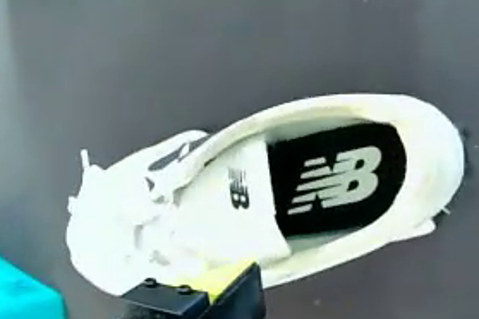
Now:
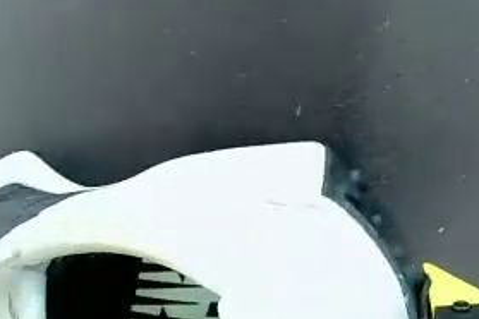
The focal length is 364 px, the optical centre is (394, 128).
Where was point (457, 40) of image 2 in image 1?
[463, 34]
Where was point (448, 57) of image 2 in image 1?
[460, 45]
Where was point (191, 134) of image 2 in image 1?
hidden
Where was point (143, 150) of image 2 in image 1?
hidden
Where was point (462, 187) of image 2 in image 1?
out of view
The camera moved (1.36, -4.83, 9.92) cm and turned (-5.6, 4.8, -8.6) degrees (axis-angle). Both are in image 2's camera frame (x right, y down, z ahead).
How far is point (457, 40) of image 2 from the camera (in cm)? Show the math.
Same point in image 1: (463, 34)
Lens distortion: small
Corrected for the turn = (463, 34) rotated by (5.6, -4.8, 8.6) degrees = (450, 6)
Shift in y = 6 - 40 = -34 px
Pixels from centre = 6 - 128 = -122 px
Depth = (focal length * move down - pixels from centre * move ahead) / shift = (364 * (-4.83) - (-122) * 9.92) / (-34) = (-1758.12 - (-1210.24)) / (-34) = -547.88 / (-34) = 16.1 cm
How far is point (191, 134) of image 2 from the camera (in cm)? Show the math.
Same point in image 1: hidden, so can't triangulate
Depth ~ 14.0 cm
